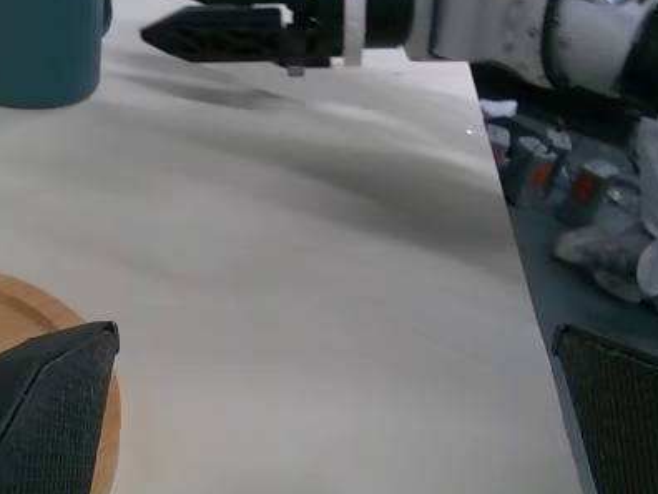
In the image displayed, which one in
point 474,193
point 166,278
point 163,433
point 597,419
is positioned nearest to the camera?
point 597,419

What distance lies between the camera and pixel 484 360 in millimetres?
252

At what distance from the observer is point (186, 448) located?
0.598 ft

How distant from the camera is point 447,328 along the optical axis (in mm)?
262

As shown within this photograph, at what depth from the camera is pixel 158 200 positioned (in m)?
0.283

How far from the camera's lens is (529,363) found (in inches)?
10.10

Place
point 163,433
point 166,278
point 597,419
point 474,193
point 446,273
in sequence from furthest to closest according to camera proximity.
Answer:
point 474,193 → point 446,273 → point 166,278 → point 163,433 → point 597,419

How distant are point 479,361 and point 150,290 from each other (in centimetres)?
12.5

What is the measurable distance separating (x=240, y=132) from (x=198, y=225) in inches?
3.53

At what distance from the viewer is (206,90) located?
0.381 m

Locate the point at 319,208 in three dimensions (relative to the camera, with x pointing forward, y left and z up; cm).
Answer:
(30.8, 0.5, 1.7)

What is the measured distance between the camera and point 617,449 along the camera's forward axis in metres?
0.083

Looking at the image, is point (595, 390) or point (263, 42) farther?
point (263, 42)

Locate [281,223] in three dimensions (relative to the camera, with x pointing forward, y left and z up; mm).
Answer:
(291, 21, 10)

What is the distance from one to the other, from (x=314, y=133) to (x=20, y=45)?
0.153 metres

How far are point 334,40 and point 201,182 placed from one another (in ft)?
0.366

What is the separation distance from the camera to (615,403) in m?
0.085

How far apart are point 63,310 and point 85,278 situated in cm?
3.6

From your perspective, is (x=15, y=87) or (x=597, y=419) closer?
(x=597, y=419)

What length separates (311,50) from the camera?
1.169ft

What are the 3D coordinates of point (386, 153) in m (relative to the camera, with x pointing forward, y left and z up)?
(0.370, -0.031, 0.051)

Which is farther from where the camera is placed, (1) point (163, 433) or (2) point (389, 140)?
(2) point (389, 140)

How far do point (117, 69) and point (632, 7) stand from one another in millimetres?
267
